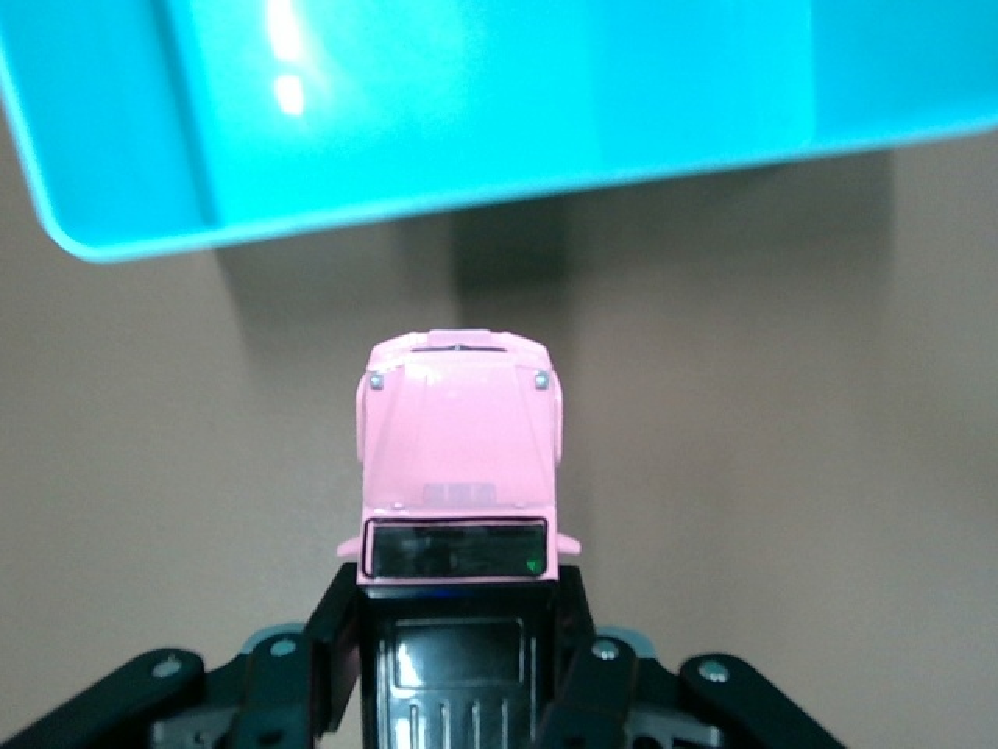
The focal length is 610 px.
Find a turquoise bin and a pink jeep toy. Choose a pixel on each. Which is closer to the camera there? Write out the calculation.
Turquoise bin: pixel (178, 124), depth: about 26.0 cm
Pink jeep toy: pixel (459, 406), depth: about 15.0 cm
Compare the depths: 15.0 < 26.0
Closer: pink jeep toy
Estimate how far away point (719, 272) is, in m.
0.30
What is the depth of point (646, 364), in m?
0.31
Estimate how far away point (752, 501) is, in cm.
32.4
